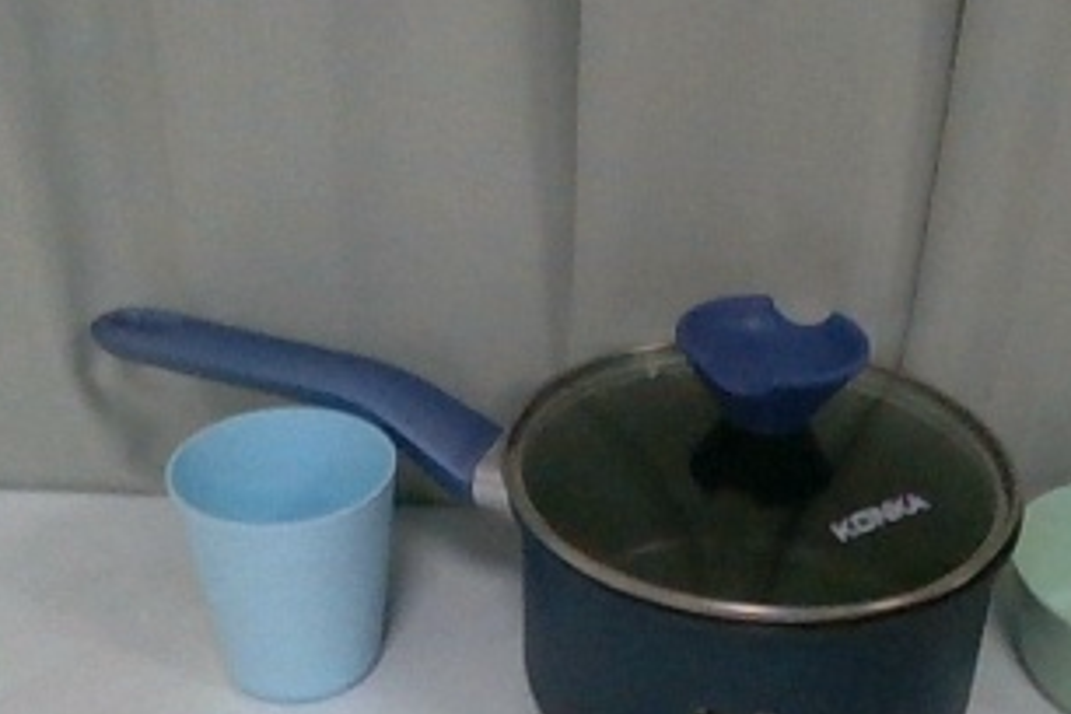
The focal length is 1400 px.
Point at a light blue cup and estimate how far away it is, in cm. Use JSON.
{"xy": [278, 477], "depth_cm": 50.7}
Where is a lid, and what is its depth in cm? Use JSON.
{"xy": [869, 512], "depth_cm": 43.4}
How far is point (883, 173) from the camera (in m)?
0.494
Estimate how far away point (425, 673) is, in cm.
51.1
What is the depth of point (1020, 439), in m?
0.562
